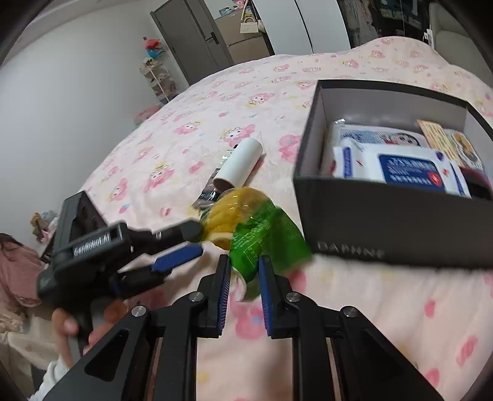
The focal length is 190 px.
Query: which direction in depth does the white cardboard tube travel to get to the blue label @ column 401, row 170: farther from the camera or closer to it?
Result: Closer.
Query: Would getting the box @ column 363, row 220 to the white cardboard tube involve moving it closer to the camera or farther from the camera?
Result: Farther.
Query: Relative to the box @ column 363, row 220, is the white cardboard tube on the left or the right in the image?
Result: Left.
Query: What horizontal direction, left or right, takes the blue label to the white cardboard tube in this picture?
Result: Left.
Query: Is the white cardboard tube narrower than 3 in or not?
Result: Yep.
